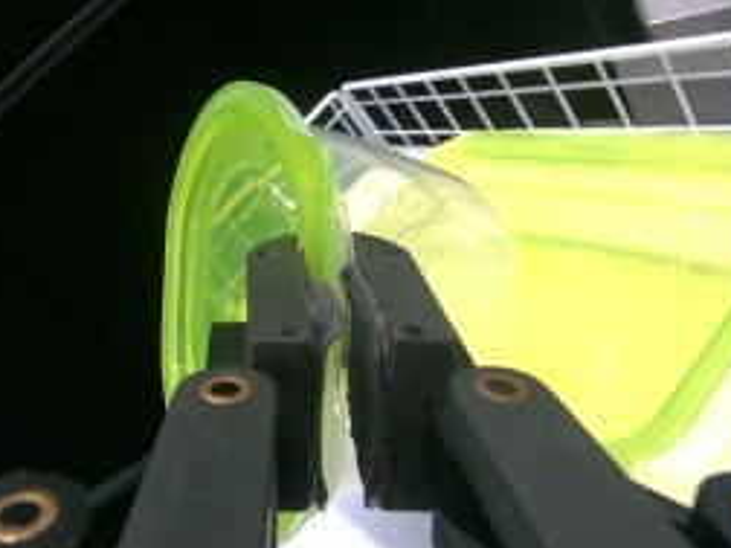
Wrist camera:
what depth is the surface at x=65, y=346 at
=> About 117.0 cm from the camera.
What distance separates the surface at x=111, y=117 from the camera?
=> It's 111.4 cm away.
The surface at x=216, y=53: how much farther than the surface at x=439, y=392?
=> The surface at x=216, y=53 is farther by 112.1 cm.
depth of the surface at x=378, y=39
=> That's 140.6 cm.
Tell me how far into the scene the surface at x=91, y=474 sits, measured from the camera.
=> It's 125.4 cm away.
